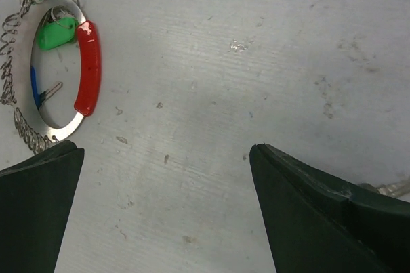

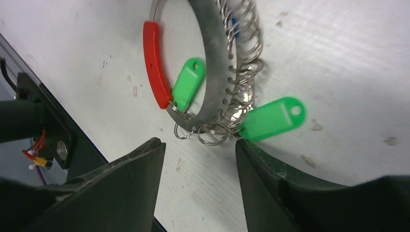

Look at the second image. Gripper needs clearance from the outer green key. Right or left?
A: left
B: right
A

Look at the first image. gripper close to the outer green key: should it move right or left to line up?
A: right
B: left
B

